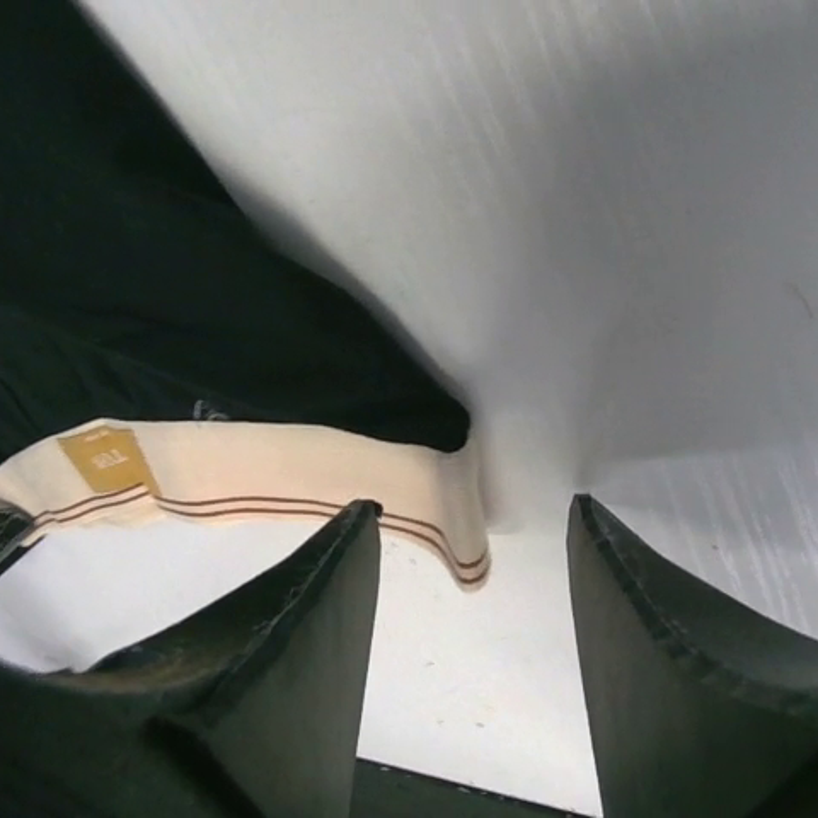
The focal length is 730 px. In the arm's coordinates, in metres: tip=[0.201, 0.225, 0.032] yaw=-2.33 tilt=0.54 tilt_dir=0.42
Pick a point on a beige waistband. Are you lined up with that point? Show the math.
Beige waistband: pixel (121, 472)
Going straight down, the gripper lands at: (500, 448)
Gap right in the picture ≈ -0.132 m
Gap up in the picture ≈ -0.059 m
Picture right, in the arm's axes = (cos(yaw), sin(yaw)) = (cos(-2.33), sin(-2.33)) = (-0.688, -0.725)
Picture up, in the arm's axes = (-sin(yaw), cos(yaw)) = (0.725, -0.688)
Move = gap right × picture right + gap up × picture up = -0.132 × (-0.688, -0.725) + (-0.059) × (0.725, -0.688) = (0.048, 0.136) m
Goal = tip + move = (0.201, 0.225) + (0.048, 0.136) = (0.249, 0.361) m
Distance to move = √(0.048² + 0.136²) = 0.144 m
Lined up (within 0.02 m)? 0.144 ≥ 0.02, so no
